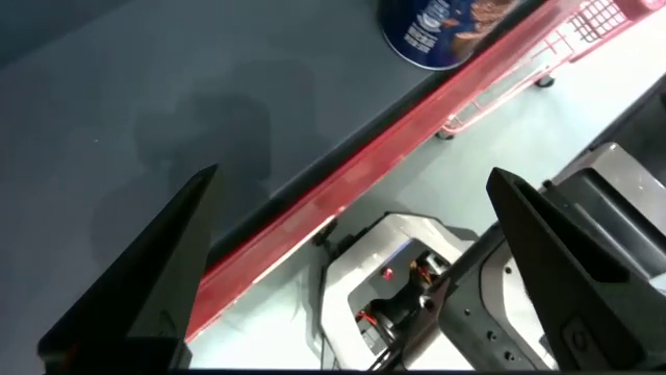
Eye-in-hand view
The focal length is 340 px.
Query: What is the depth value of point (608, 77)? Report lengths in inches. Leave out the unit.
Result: 60.2
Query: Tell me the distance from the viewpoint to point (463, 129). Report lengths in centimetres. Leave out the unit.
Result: 131.3
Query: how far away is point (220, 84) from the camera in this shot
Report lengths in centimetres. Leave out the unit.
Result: 18.9
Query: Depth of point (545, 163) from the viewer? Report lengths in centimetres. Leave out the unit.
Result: 140.2
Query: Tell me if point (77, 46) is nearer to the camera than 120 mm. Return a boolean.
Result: false
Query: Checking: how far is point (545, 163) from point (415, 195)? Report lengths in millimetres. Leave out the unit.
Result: 605
